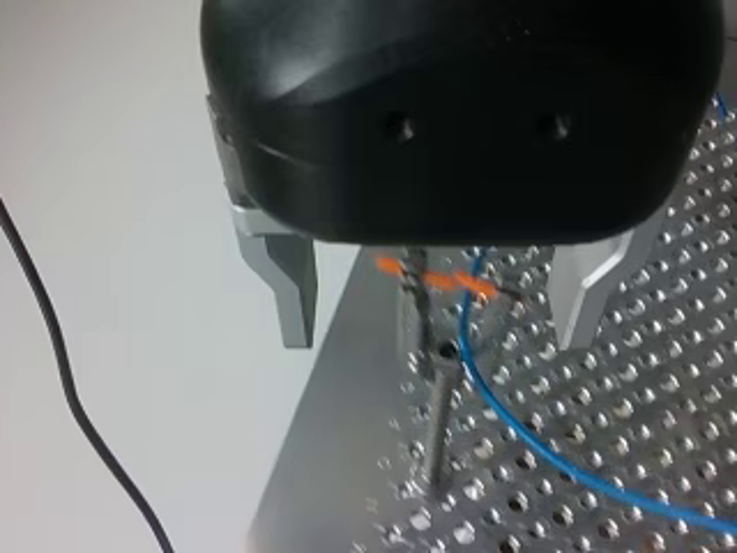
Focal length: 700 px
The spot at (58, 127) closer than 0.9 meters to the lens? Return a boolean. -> true
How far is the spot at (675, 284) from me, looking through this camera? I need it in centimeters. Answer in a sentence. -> Seen from the camera, the spot at (675, 284) lies at a depth of 37.6 centimeters.
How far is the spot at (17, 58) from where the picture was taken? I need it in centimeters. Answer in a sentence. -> The estimated depth of the spot at (17, 58) from the camera is 49.9 centimeters.
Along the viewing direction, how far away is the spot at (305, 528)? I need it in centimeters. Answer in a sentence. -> The depth of the spot at (305, 528) is 31.0 centimeters.
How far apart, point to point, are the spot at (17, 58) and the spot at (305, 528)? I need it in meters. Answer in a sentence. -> The vector from the spot at (17, 58) to the spot at (305, 528) has a length of 0.390 meters.
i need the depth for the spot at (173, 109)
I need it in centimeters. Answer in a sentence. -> Seen from the camera, the spot at (173, 109) lies at a depth of 46.4 centimeters.
